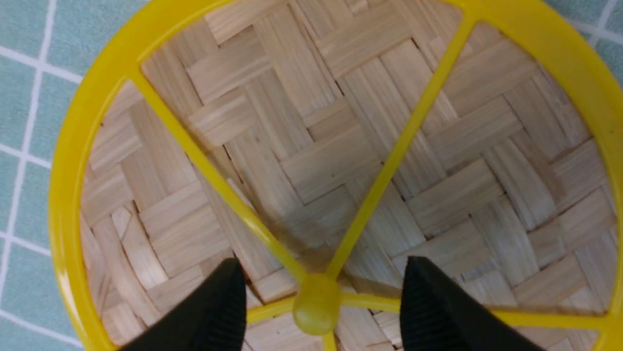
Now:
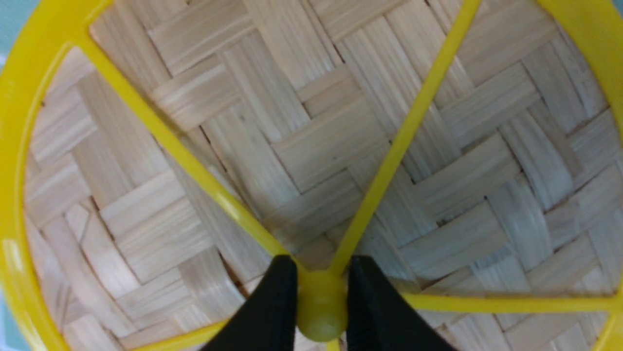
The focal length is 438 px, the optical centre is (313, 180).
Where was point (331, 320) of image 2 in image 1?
moved
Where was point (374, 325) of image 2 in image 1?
on the gripper
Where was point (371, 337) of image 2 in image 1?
on the gripper
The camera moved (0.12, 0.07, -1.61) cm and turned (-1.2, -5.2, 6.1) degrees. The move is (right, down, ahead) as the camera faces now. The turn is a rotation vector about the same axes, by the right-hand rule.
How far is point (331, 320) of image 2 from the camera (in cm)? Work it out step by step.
Same point in image 1: it moved, so can't triangulate
Estimated depth ≈ 10.6 cm
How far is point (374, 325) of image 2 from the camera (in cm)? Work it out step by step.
Same point in image 1: it moves with the camera, so can't triangulate
Estimated depth ≈ 8.3 cm
